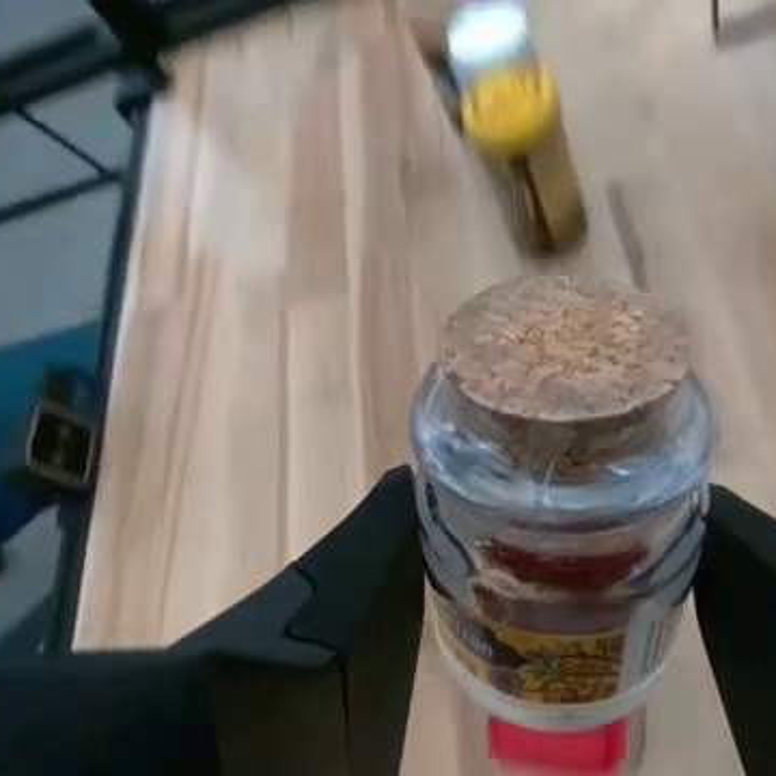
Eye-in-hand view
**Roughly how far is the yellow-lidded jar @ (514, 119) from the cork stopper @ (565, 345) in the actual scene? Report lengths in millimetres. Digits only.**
286

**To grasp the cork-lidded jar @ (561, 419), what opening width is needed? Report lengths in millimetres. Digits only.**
34

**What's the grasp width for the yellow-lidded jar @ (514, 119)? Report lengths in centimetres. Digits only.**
4.2

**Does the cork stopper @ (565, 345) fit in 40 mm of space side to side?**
yep

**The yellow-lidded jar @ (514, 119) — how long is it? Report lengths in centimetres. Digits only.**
10.4

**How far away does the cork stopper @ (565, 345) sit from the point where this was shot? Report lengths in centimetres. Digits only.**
8.2

